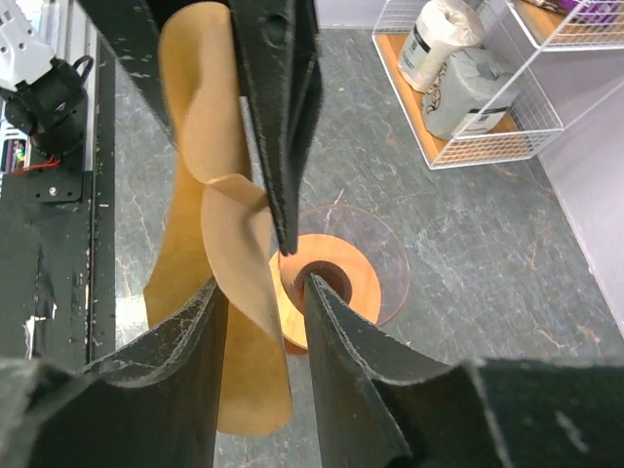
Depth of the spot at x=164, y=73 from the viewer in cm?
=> approximately 12.1cm
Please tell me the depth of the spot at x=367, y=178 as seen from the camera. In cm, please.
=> approximately 66.8cm
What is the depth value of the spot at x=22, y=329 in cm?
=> approximately 46.1cm
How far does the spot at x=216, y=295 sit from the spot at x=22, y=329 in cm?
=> approximately 47.0cm
